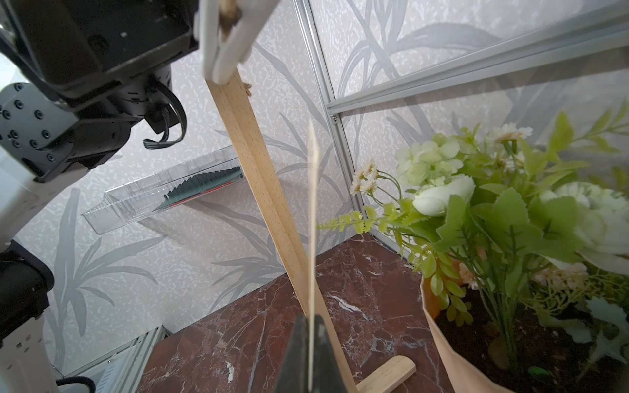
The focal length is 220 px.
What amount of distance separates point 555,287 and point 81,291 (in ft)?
3.170

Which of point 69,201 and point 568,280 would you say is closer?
point 568,280

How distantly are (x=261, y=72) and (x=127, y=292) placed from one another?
70.8cm

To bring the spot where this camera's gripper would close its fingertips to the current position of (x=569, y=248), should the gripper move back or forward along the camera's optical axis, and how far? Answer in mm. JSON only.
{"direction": "forward", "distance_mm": 57}

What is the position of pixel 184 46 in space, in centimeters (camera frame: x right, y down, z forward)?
(-7.1, -8.3, 12.8)

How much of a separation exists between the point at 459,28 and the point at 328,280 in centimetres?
54.1

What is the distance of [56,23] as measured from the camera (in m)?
0.082

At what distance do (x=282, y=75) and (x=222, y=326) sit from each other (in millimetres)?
667

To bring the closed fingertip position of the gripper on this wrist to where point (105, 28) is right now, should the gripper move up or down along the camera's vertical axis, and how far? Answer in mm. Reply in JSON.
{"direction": "up", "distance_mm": 127}

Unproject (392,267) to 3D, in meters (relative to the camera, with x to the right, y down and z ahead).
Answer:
(0.218, 0.164, 0.562)

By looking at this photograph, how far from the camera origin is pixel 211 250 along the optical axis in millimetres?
686

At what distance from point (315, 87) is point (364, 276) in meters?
0.519

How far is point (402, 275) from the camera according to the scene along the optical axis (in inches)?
20.88

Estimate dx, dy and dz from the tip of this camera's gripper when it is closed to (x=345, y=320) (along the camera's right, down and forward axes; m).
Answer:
(0.082, 0.197, 0.384)

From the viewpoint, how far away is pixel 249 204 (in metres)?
0.687

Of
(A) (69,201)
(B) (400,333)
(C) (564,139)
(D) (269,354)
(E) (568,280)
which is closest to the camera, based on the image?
(C) (564,139)

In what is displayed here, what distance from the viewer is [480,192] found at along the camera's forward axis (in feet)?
0.621

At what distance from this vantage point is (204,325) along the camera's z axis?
0.622 m

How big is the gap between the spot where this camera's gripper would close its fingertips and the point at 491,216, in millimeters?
172

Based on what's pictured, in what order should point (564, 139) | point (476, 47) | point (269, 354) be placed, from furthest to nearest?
point (269, 354) > point (476, 47) > point (564, 139)

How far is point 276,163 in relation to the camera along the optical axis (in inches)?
26.85

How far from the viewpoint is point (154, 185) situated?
59.4cm

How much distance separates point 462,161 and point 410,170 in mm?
46

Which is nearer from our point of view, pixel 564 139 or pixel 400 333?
pixel 564 139

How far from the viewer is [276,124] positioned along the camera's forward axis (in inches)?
25.82

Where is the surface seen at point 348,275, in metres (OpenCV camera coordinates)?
(0.111, 0.194, 0.589)

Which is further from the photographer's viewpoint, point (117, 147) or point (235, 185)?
point (235, 185)
